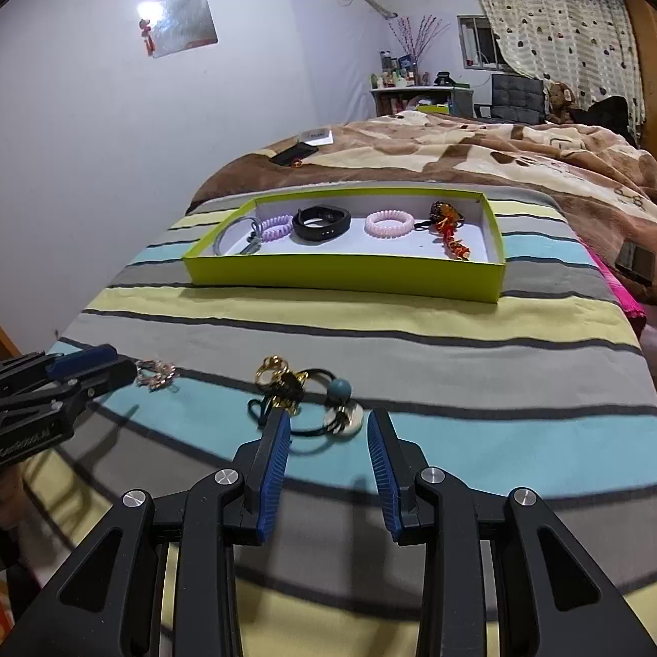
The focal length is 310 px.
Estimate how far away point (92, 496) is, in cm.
13.5
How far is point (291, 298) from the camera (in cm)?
24.0
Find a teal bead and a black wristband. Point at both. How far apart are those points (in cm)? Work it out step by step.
Teal bead: at (338, 393), depth ≈ 16.3 cm
Black wristband: at (335, 220), depth ≈ 32.0 cm
Difference across the image ≈ 15.8 cm
Depth difference = 32.0 - 16.3 = 15.7 cm
Distance = √(difference across the image² + depth difference²) = √(15.8² + 15.7²) = 22.3 cm
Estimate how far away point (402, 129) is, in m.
0.949
